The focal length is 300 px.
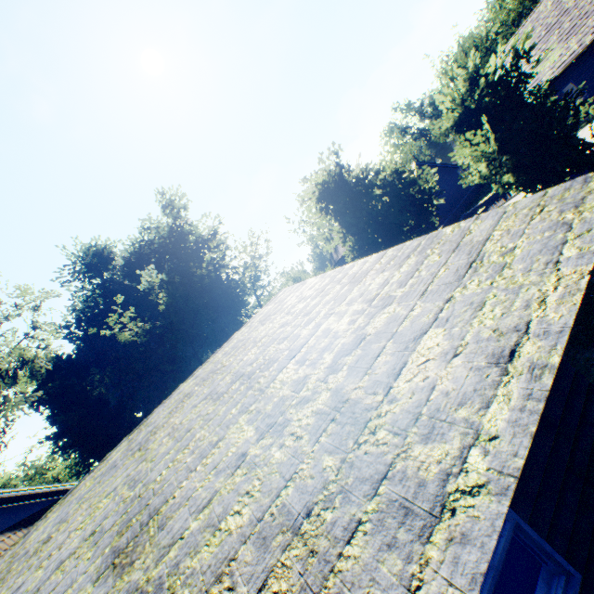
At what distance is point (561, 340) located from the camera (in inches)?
68.3

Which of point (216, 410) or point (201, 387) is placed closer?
point (216, 410)

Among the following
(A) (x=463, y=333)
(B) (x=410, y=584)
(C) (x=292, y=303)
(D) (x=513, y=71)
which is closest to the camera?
(B) (x=410, y=584)

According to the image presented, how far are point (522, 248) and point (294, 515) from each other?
2.92 m

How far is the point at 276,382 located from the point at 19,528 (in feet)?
42.3

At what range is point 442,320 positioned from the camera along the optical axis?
8.64 ft

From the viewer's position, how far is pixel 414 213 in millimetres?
12742

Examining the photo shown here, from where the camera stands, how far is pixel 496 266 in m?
2.76

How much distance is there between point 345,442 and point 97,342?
43289mm

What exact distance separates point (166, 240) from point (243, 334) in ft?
135

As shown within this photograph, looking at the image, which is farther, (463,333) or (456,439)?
(463,333)

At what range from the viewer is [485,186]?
32719 mm

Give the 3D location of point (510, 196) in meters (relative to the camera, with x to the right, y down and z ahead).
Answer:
(14.74, -6.94, 20.47)

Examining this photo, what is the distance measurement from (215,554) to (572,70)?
99.2 feet

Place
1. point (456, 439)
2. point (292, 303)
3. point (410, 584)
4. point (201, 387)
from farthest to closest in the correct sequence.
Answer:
point (292, 303), point (201, 387), point (456, 439), point (410, 584)

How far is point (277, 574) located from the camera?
1719 mm

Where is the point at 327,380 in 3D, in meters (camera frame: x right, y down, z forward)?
(0.32, 0.87, 3.11)

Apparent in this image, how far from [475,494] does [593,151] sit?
1049 cm

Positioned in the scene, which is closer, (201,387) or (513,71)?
(201,387)

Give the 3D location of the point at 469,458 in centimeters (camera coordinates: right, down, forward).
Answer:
(89, 83, 154)

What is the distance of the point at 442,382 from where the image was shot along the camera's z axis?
2.06 metres

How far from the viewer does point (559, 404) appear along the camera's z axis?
3.59 metres

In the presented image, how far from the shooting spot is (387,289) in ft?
13.1
